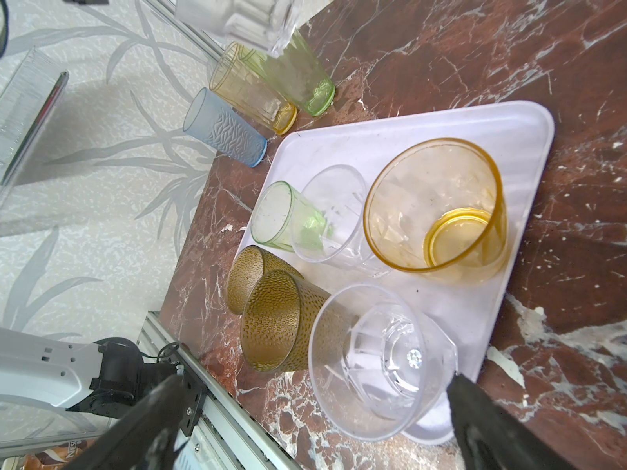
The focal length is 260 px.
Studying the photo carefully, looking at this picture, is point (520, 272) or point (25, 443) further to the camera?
point (25, 443)

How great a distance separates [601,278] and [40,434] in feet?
3.234

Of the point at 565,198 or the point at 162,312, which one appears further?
the point at 162,312

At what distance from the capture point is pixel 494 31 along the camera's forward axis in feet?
0.897

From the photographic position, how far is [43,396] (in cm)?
32.5

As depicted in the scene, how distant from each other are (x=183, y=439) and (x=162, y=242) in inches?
19.09

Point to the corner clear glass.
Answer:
[379,357]

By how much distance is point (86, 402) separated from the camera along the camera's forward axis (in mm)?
359

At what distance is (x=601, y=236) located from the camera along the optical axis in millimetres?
173

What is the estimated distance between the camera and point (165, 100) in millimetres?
737

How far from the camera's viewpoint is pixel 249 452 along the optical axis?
1.047 feet

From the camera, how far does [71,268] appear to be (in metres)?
0.621

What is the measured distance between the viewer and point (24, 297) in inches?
22.54

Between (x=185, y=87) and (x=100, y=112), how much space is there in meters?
0.227

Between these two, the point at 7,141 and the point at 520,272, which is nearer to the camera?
the point at 520,272

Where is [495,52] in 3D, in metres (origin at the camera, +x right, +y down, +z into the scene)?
(0.183, -0.171, 0.266)

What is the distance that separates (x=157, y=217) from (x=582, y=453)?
842mm

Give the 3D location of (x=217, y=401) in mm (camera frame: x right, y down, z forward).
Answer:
(-146, 237, 403)

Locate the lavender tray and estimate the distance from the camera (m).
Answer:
(395,126), 0.316 m
